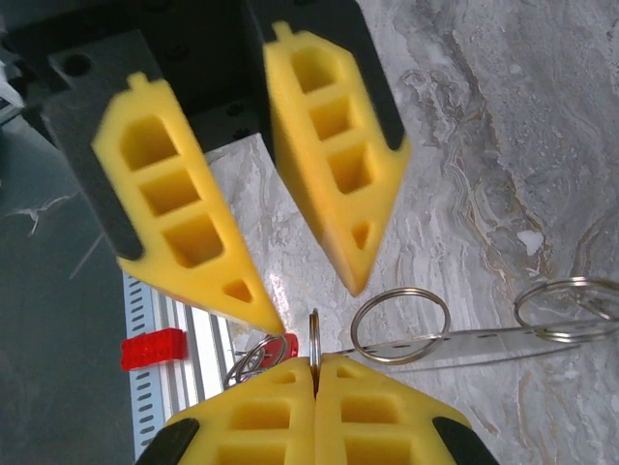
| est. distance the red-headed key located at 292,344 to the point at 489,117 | 11.4 in |
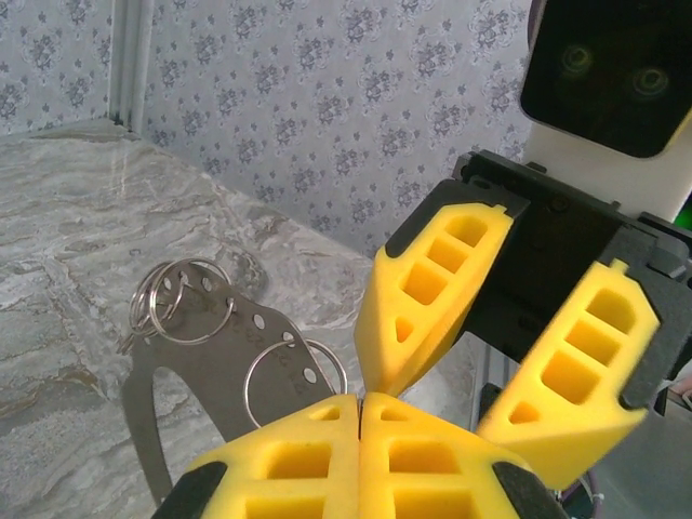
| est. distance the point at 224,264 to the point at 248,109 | 12.5 in |
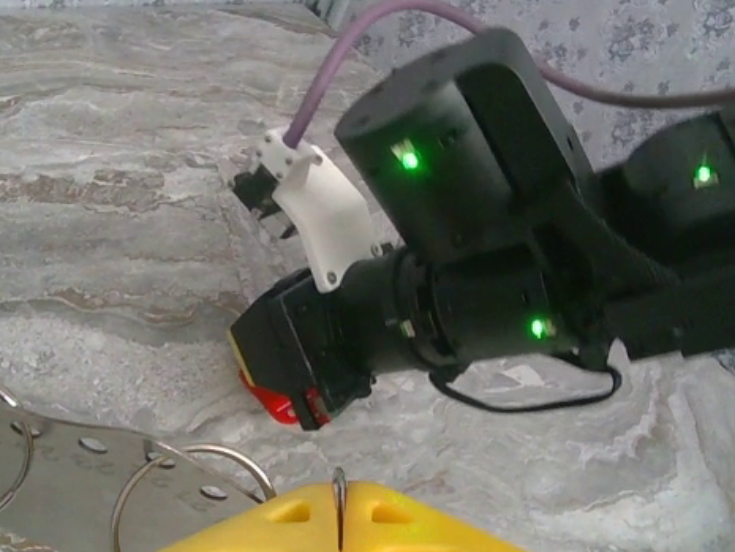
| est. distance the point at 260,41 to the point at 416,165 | 20.4 in |
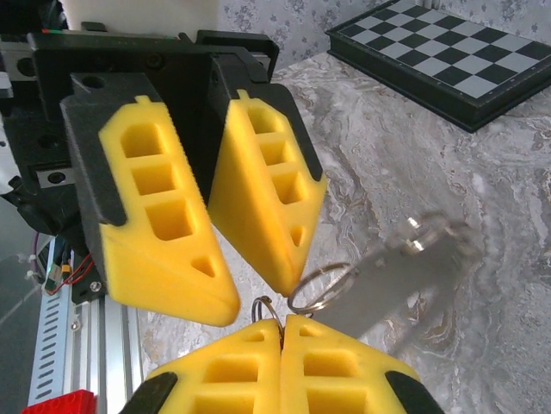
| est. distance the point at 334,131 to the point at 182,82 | 17.4 in |
